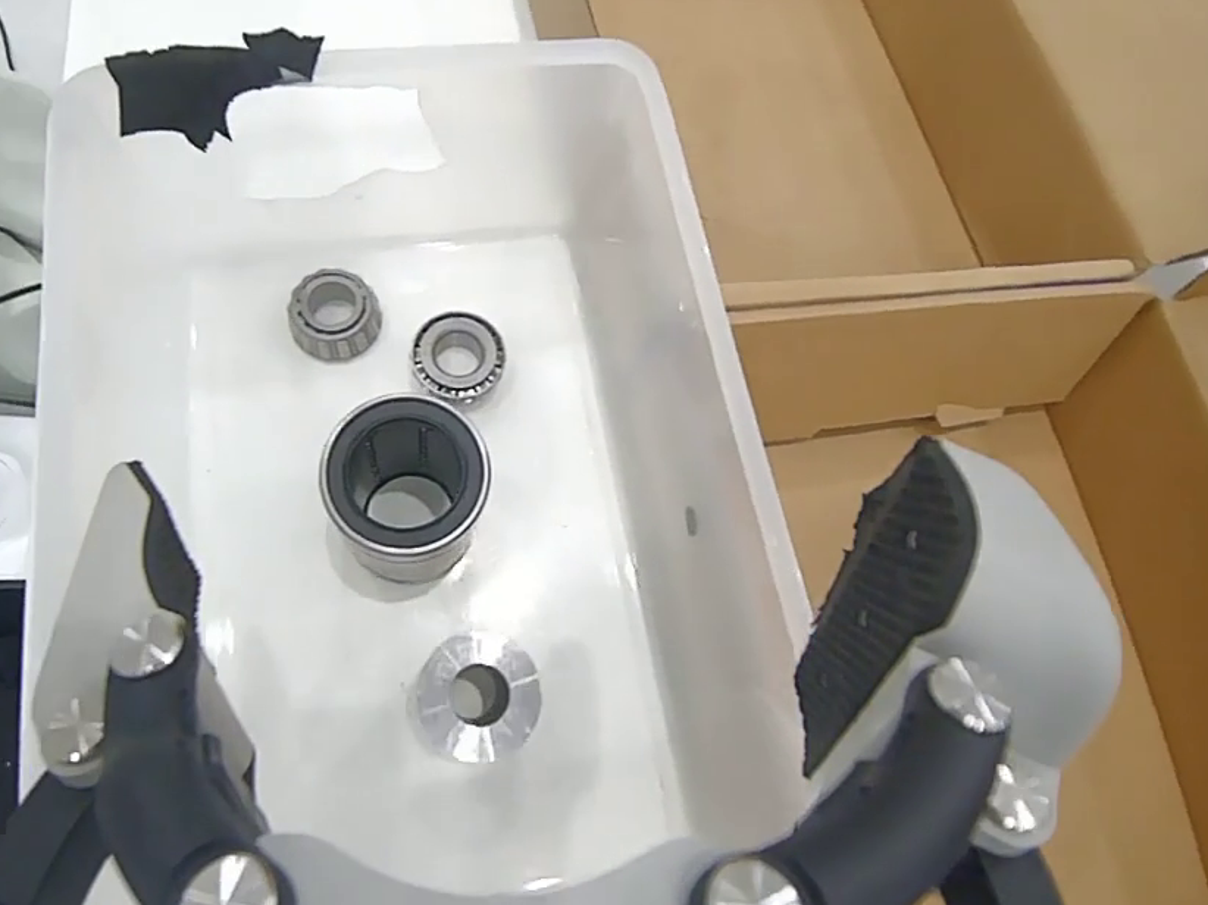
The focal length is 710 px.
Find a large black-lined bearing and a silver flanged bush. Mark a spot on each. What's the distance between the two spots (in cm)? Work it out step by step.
Large black-lined bearing: pixel (403, 466), depth ≈ 24.0 cm
Silver flanged bush: pixel (473, 695), depth ≈ 21.5 cm
Gap in the image plane ≈ 7.4 cm
Depth gap = 24.0 − 21.5 = 2.5 cm
Straight-line distance = √(gap in the image plane² + depth gap²) = √(7.4² + 2.5²) = 7.8 cm
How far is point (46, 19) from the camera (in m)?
1.021
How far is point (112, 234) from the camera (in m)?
0.241
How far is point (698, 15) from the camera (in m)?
0.374
